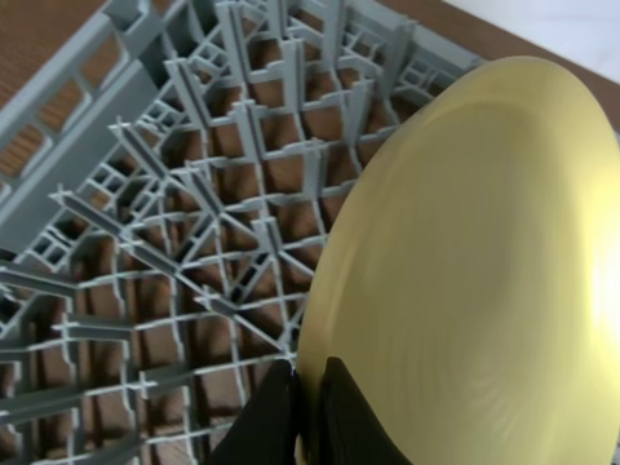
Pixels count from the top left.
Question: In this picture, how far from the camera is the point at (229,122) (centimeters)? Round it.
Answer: Roughly 34 centimeters.

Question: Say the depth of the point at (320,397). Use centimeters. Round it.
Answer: Roughly 8 centimeters.

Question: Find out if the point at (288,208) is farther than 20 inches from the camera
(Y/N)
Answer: N.

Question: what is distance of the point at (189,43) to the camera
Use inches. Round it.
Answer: Roughly 14 inches.

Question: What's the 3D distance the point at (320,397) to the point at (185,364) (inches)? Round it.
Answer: Roughly 9 inches.

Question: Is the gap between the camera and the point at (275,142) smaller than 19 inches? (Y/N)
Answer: Y.

